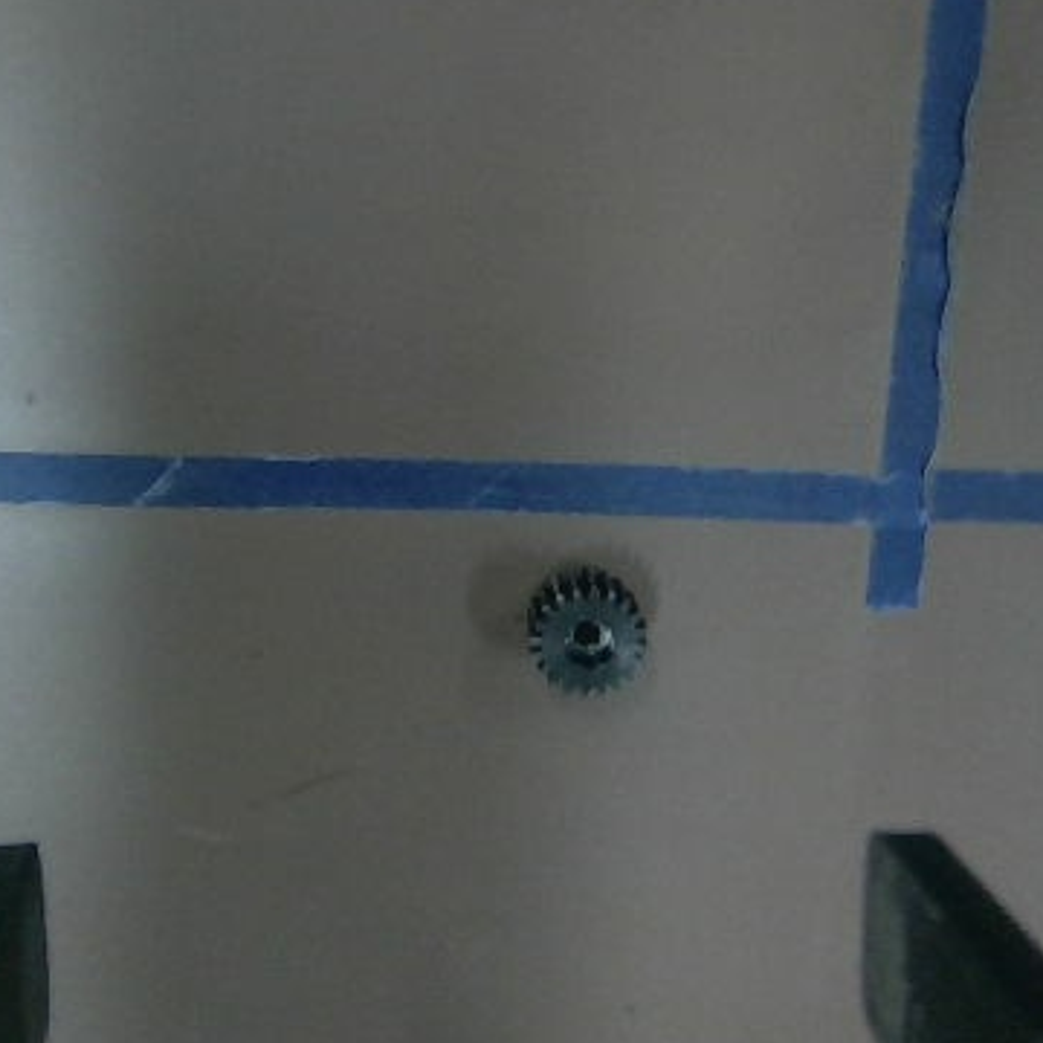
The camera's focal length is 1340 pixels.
1. Is the small black toothed bearing gear small enough across to fit a 1 centimetre opening? Answer yes or no.
no
2. Tell me the distance from the camera to the small black toothed bearing gear. Roughly is fine. Reply in plain English.
About 25 centimetres.
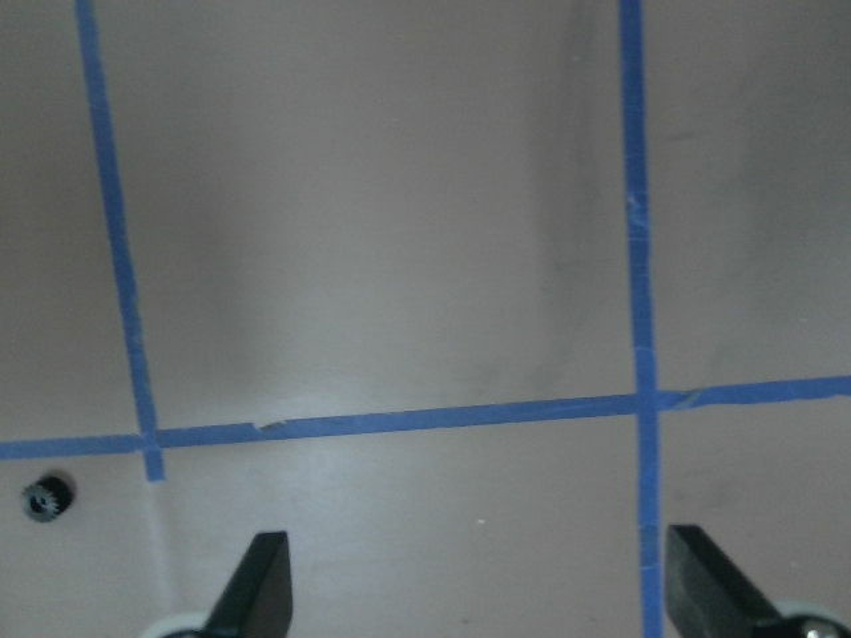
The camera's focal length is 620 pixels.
3. Tell me the distance from the camera to the small black toothed bearing gear. Roughly is fine. Reply in plain English.
About 32 centimetres.
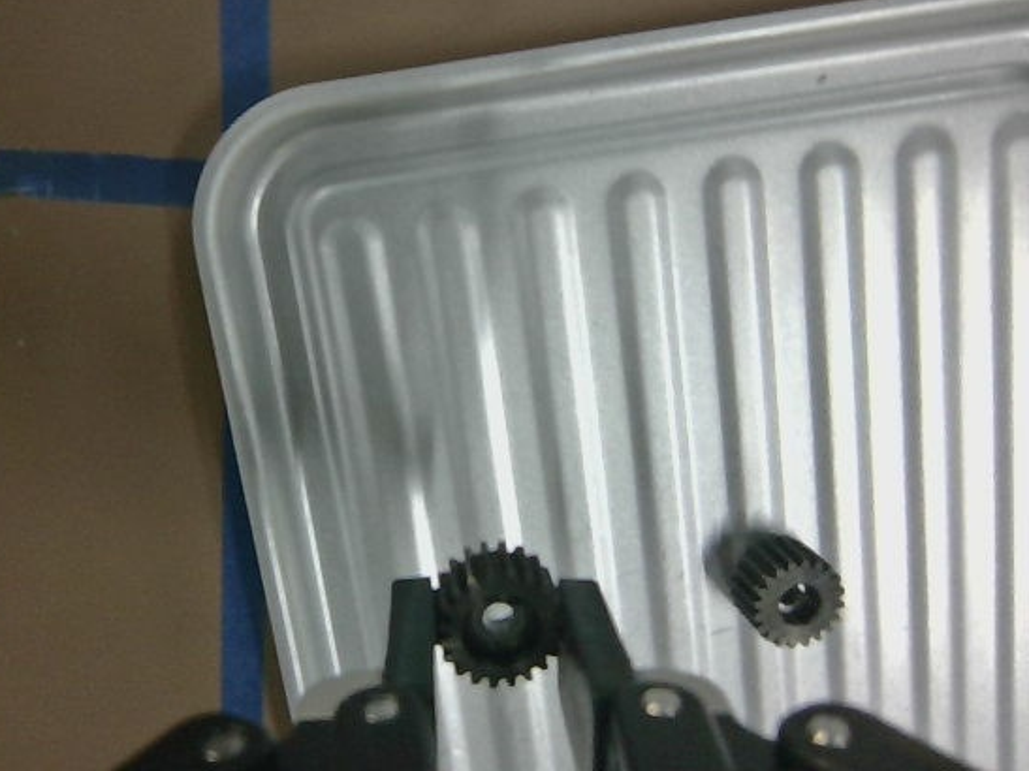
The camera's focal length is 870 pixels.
4. Tell me the distance from the camera to the small black toothed bearing gear seen at (495, 597). Roughly is fine. Reply in plain English.
About 15 centimetres.
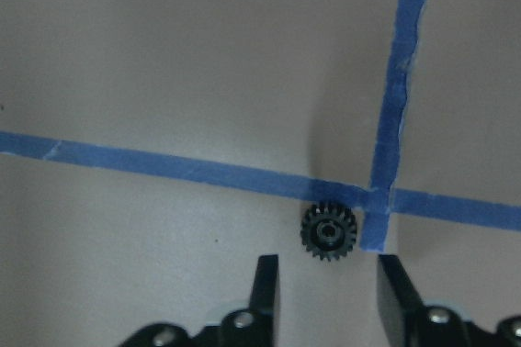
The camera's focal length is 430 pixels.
5. Tell me the distance from the camera to the small black toothed bearing gear. Roughly is fine. Reply in plain English.
About 16 centimetres.
